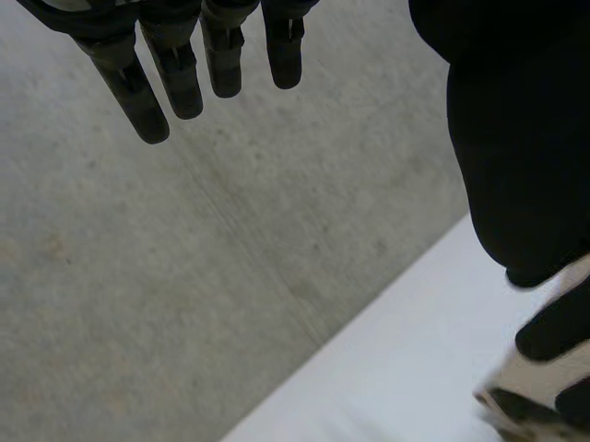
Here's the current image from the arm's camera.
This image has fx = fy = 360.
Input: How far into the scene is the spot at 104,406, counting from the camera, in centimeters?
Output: 54.6 centimeters
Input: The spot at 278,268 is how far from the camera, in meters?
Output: 0.658 meters
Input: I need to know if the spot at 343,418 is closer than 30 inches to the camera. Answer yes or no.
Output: Yes
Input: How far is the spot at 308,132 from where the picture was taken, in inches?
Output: 28.1 inches
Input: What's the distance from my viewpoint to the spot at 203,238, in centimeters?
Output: 62.5 centimeters
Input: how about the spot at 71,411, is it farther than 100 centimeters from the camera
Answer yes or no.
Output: No
